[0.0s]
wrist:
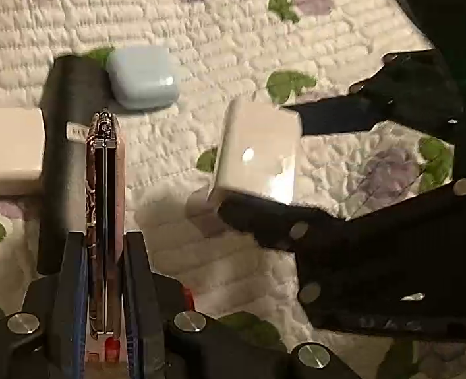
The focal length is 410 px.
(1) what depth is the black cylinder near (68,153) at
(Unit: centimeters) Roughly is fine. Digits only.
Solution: 21
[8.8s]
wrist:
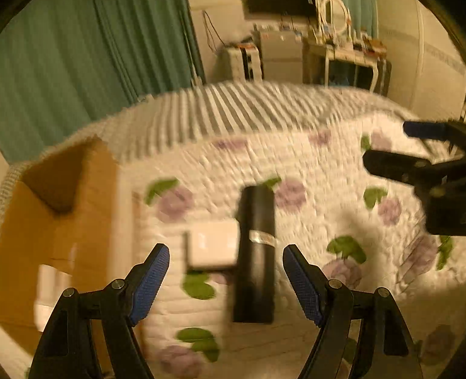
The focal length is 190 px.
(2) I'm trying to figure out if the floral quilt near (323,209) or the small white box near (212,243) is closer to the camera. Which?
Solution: small white box
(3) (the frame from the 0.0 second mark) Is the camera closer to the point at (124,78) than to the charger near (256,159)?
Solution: No
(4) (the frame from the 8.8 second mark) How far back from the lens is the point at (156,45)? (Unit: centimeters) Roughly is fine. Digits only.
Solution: 139
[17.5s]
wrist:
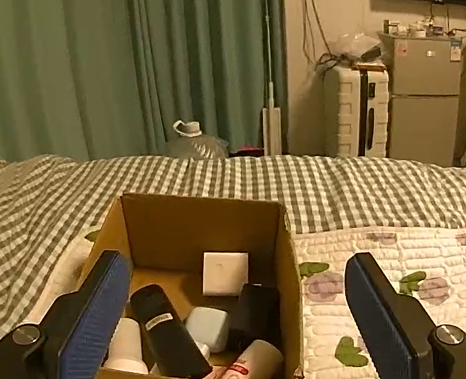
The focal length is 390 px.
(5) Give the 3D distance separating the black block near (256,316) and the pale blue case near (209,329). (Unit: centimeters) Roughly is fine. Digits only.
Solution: 5
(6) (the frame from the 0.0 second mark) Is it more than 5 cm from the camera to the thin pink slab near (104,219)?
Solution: Yes
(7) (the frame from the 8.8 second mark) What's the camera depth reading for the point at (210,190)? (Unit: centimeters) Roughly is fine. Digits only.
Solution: 22
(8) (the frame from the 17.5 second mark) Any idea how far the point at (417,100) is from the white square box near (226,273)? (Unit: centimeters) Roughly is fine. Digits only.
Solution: 175
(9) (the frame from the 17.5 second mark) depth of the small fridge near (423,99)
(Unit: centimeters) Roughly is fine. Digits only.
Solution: 178
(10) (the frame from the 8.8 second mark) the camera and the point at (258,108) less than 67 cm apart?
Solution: Yes
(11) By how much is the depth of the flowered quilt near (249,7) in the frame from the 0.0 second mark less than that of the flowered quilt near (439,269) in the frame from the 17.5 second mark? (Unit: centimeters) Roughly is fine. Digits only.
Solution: 11
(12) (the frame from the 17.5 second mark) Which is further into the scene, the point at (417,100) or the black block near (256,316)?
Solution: point at (417,100)
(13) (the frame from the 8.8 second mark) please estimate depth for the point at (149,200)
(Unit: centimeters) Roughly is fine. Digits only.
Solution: 22
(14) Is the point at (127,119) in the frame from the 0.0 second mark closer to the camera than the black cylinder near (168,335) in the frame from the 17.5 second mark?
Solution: Yes
